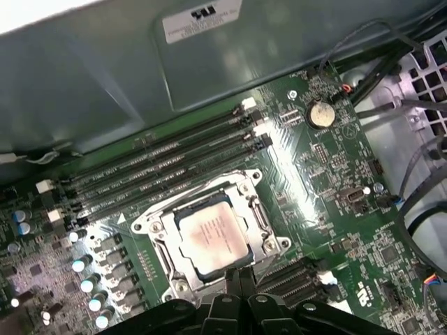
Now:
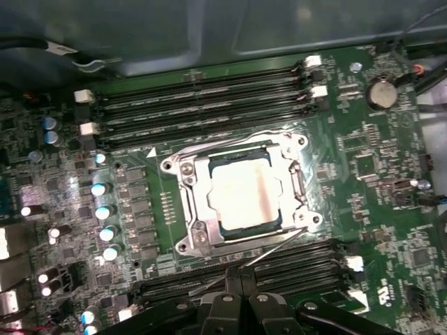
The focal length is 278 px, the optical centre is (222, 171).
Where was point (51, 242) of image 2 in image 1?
[45, 323]
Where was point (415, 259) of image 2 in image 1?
[385, 257]
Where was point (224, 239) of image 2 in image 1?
[203, 282]
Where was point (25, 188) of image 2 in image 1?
[11, 278]
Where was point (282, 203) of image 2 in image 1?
[250, 237]
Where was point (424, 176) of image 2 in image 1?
[377, 179]
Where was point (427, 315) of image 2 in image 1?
[407, 305]
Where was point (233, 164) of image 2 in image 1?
[197, 212]
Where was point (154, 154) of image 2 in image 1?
[124, 219]
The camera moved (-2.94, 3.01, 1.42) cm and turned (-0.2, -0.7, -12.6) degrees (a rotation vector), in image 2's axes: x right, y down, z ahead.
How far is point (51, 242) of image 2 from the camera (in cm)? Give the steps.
Match in image 1: (45, 323)
Lens distortion: small
With the camera's turn undone = (45, 323) rotated by (0.2, 0.7, 12.6) degrees = (22, 279)
Shift in y = 279 - 242 = 37 px
Pixels from centre = 279 - 171 = 108 px
Depth = (focal length × move down - pixels from centre × move ahead) / shift = (278 × 3.01 - 108 × 1.42) / 37 = (836.78 - 153.36) / 37 = 683.42 / 37 = 18.5 cm
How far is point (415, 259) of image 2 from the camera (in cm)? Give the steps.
Match in image 1: (385, 257)
Lens distortion: small
With the camera's turn undone = (385, 257) rotated by (0.2, 0.7, 12.6) degrees = (367, 291)
Shift in x = 367 - 415 = -48 px
Pixels from centre = 367 - 222 = 145 px
Depth = (focal length × move right - pixels from centre × move ahead) / shift = (278 × (-2.94) - 145 × 1.42) / (-48) = (-817.32 - 205.9) / (-48) = -1023.22 / (-48) = 21.3 cm
